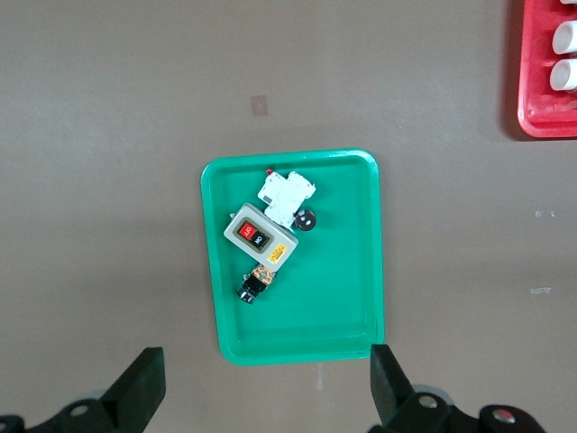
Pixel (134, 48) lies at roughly 20 inches from the camera.
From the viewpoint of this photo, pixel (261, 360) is 22 inches away.
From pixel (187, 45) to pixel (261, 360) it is 20 inches.
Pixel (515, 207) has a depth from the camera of 21 inches.
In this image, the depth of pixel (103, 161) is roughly 21 inches.
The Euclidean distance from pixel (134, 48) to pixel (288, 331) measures 20 inches.
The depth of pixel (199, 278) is 22 inches.
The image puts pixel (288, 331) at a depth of 23 inches.
